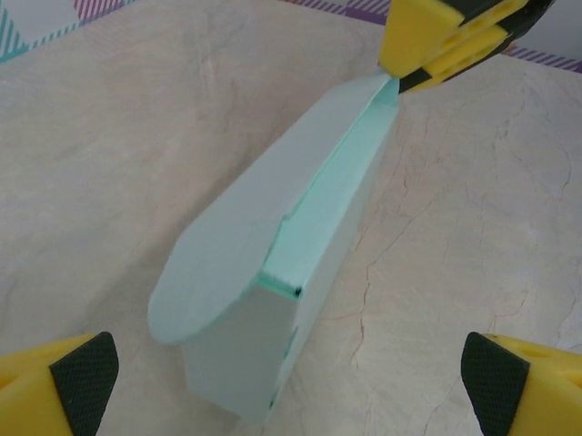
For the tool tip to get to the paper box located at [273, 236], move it 0.4 cm left, 3.0 cm up and 0.9 cm forward.
